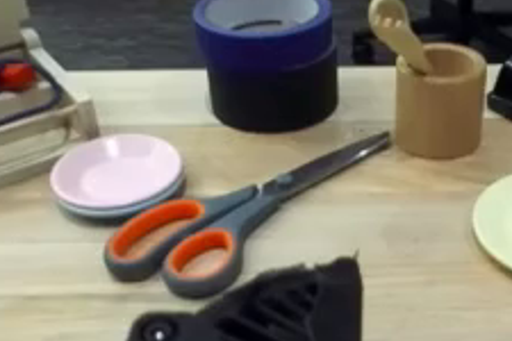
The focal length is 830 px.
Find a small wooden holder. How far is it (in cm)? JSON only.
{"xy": [442, 96], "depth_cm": 52.1}
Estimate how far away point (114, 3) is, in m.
2.977
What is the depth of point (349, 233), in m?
0.487
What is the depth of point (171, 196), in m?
0.513
